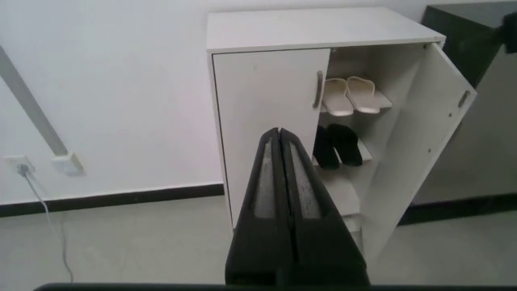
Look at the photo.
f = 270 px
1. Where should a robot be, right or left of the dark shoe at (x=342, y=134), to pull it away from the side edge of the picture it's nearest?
left
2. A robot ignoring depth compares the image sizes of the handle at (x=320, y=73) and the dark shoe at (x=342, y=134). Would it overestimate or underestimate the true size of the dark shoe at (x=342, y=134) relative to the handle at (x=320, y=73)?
underestimate
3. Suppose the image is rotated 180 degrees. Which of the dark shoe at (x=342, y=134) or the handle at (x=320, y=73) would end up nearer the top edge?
the dark shoe
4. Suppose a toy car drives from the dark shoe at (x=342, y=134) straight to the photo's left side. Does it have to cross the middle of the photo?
yes
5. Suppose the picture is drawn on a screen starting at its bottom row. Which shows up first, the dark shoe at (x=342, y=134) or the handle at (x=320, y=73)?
the dark shoe
